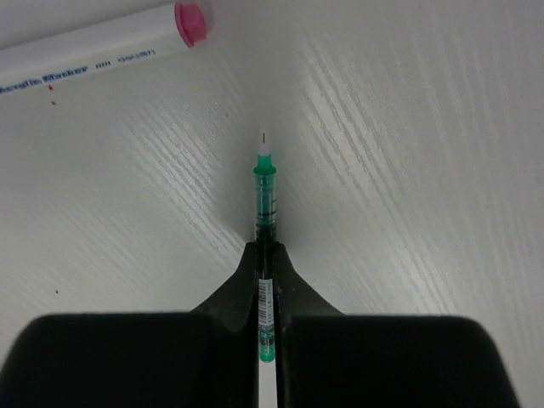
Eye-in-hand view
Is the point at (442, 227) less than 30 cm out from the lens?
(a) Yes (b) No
a
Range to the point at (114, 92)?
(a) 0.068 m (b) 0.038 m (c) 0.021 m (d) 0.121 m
d
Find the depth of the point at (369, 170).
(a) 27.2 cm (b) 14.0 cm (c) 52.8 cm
b
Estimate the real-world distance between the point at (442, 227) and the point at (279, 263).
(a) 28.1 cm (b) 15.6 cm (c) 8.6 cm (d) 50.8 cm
c
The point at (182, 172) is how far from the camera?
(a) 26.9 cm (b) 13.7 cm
b
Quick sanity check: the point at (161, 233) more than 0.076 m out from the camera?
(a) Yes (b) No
a
